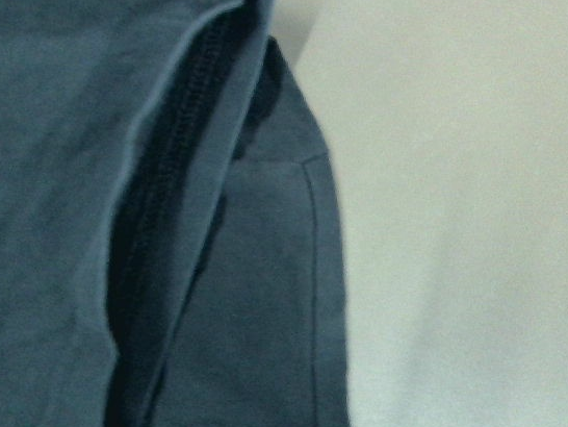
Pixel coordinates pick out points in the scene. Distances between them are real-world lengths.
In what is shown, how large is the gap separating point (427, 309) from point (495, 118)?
0.314 ft

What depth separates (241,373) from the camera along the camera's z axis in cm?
17.2

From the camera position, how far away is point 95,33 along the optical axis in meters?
0.190

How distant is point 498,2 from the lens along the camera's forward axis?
238 mm

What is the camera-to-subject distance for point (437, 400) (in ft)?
0.592

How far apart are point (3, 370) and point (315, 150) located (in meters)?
0.137

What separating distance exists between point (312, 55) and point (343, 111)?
2.7cm

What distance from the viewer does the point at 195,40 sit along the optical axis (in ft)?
0.602

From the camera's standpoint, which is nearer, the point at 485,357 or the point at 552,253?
the point at 485,357

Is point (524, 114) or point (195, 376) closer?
point (195, 376)

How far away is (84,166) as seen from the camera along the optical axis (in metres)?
0.178

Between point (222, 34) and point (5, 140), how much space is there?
9.2cm

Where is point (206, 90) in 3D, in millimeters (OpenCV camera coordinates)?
(-30, -47, 183)

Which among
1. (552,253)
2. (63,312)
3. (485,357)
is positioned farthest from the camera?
(552,253)

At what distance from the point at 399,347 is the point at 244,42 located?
13.1 centimetres

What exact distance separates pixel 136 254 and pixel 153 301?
0.018m

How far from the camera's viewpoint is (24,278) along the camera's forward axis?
170 millimetres

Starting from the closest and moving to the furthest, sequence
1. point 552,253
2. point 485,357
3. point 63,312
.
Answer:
1. point 63,312
2. point 485,357
3. point 552,253

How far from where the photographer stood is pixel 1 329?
0.166 m

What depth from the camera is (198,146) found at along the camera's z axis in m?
0.181

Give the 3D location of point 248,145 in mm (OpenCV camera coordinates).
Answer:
(-14, -27, 193)

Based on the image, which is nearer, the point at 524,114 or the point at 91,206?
the point at 91,206

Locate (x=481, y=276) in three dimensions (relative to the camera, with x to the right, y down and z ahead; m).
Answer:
(0.080, 0.026, 0.198)
